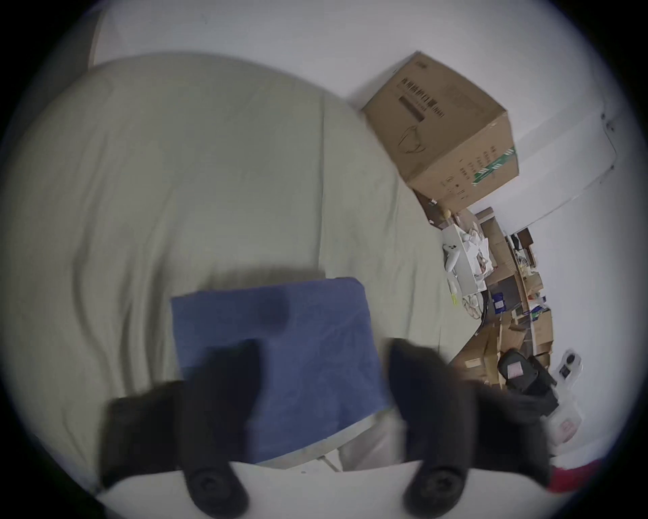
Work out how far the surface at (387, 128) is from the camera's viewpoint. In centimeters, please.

71.7 centimeters.

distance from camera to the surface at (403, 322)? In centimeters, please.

33.6 centimeters.

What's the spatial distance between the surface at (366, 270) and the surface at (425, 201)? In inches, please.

22.7 inches.

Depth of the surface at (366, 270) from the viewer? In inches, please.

12.9 inches.

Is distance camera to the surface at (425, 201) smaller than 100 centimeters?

Yes.

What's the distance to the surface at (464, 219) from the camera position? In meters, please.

0.976 meters.

